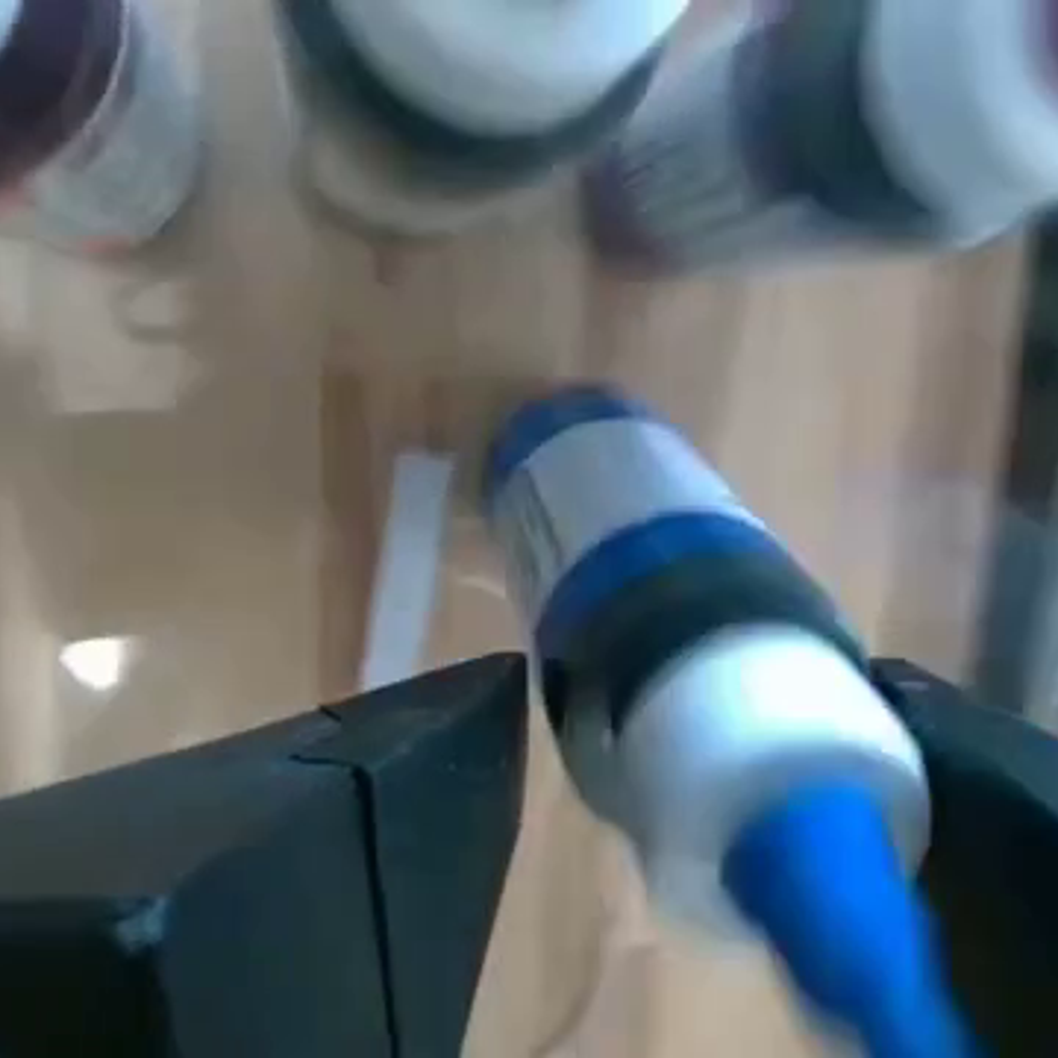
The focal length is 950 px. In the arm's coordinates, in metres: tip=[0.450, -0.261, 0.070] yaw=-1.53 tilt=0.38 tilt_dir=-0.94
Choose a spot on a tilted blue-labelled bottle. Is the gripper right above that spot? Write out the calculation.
Tilted blue-labelled bottle: at (659, 662)
Where the gripper would land: (559, 580)
Error right in the picture ≈ -0.015 m (measured parallel to the ground, though from here the point appears right of the landing spot)
Error up in the picture ≈ 0.012 m (measured parallel to the ground, though from here the point appears below the landing spot)
Picture right, in the arm's axes = (cos(yaw), sin(yaw)) = (cos(-1.53), sin(-1.53)) = (0.041, -0.999)
Picture up, in the arm's axes = (-sin(yaw), cos(yaw)) = (0.999, 0.041)
Move = error right × picture right + error up × picture up = -0.015 × (0.041, -0.999) + 0.012 × (0.999, 0.041) = (0.011, 0.015) m
New position = tip + move = (0.450, -0.261) + (0.011, 0.015) = (0.461, -0.246) m
Distance to move = √(0.011² + 0.015²) = 0.019 m
Lined up (within 0.02 m)? 0.019 < 0.02, so yes
